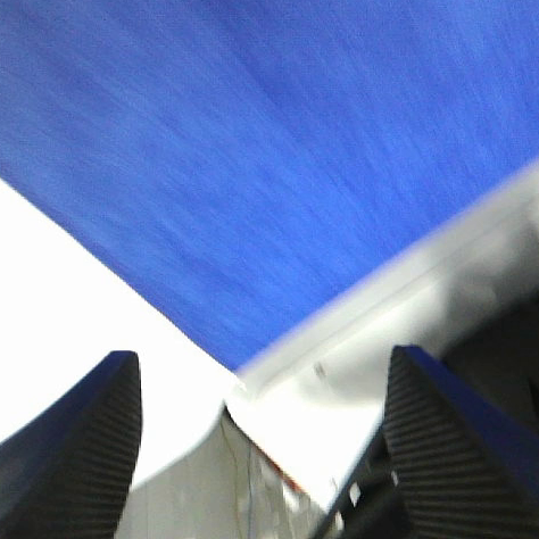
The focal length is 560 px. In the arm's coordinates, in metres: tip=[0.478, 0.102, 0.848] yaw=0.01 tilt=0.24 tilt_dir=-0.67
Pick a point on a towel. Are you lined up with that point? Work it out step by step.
Towel: pixel (242, 152)
Where the gripper would land: (205, 178)
Offset right in the picture ≈ 0.015 m
Offset up in the picture ≈ 0.011 m
Picture right, in the arm's axes = (cos(yaw), sin(yaw)) = (cos(0.01), sin(0.01)) = (1.000, 0.010)
Picture up, in the arm's axes = (-sin(yaw), cos(yaw)) = (-0.010, 1.000)
Move = offset right × picture right + offset up × picture up = 0.015 × (1.000, 0.010) + 0.011 × (-0.010, 1.000) = (0.015, 0.011) m
New position = tip + move = (0.478, 0.102) + (0.015, 0.011) = (0.493, 0.113) m
Length of the move = √(0.015² + 0.011²) = 0.019 m
Lined up (within 0.02 m)? 0.019 < 0.02, so yes
